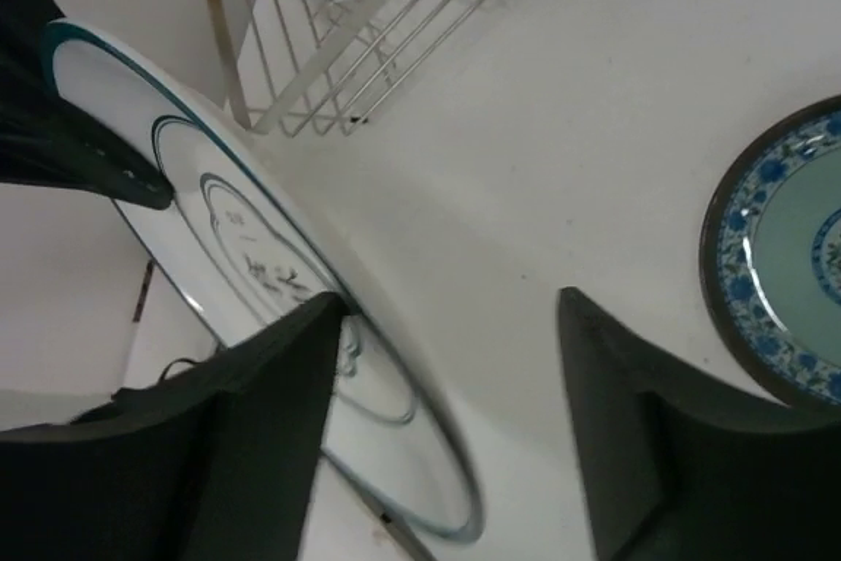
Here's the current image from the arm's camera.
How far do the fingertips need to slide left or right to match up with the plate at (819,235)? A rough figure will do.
Right 17 centimeters.

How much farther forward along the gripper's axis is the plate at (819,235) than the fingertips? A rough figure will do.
Around 9 centimeters.

